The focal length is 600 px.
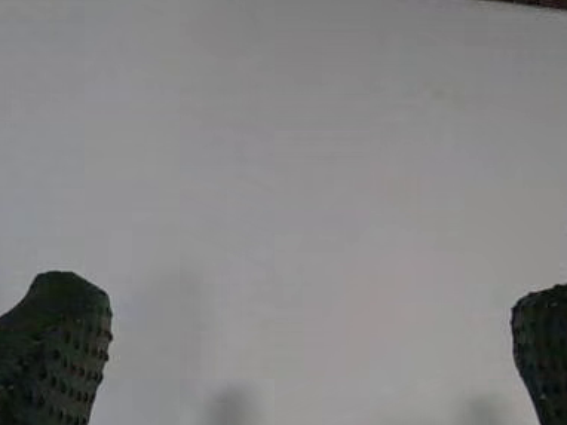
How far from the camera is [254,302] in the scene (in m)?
0.225

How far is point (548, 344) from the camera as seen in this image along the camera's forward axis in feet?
0.295

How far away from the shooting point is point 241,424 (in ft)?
0.605

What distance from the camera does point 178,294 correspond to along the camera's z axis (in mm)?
222

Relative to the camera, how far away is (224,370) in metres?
0.199

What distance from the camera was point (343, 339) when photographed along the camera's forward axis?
0.710 feet

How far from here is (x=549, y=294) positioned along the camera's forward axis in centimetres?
9.2

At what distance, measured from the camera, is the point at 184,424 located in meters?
0.182
